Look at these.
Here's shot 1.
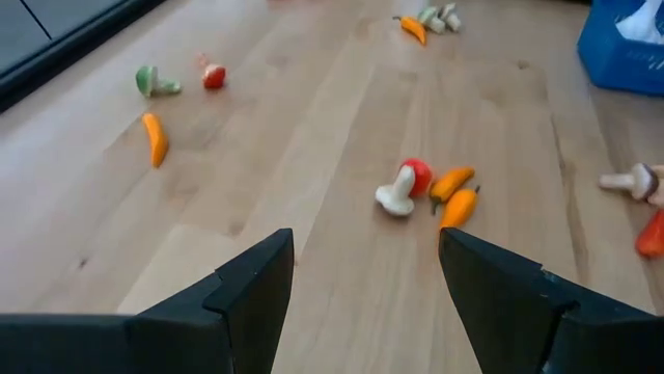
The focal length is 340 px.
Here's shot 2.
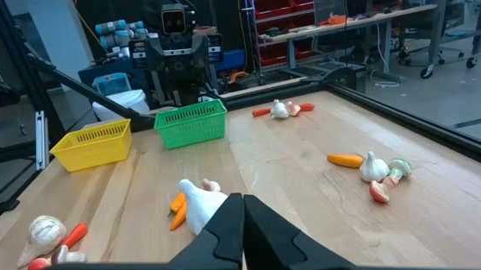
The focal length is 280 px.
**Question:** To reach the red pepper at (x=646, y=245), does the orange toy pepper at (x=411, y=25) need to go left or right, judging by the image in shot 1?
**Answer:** Right

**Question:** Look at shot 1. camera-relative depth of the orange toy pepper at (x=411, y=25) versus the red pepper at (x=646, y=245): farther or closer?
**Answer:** Farther

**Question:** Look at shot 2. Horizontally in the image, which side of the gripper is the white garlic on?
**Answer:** Right

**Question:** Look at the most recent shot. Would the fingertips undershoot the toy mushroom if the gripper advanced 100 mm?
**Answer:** Yep

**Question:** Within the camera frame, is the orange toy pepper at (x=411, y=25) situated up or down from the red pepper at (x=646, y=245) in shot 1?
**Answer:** Up

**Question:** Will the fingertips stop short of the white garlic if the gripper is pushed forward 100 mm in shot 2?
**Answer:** Yep

